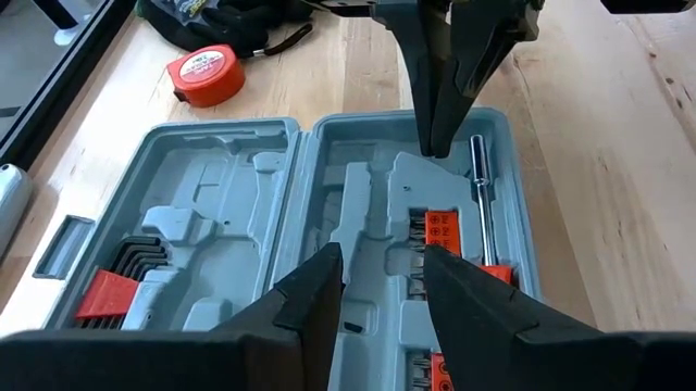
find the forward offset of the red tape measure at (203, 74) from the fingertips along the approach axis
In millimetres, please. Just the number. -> 216
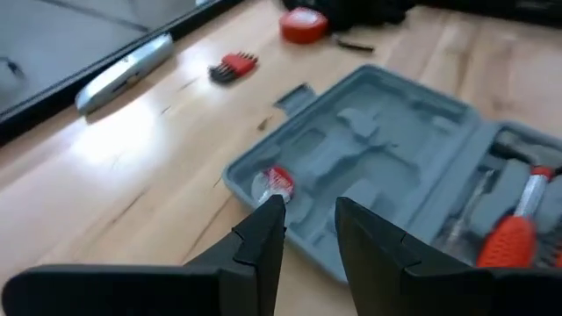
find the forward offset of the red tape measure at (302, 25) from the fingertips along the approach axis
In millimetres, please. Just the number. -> 320
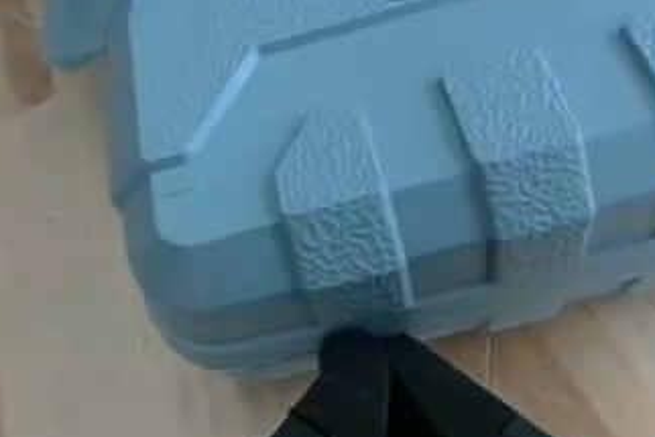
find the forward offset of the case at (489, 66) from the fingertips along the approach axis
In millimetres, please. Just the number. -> 7
